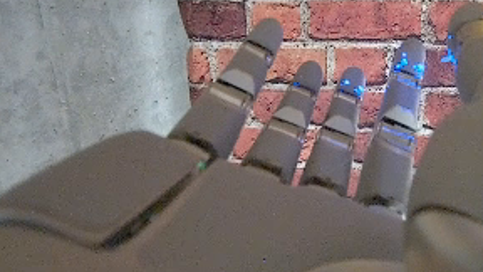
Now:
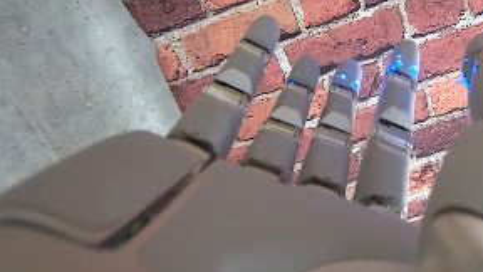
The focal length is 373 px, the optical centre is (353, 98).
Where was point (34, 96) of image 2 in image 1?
[69, 57]
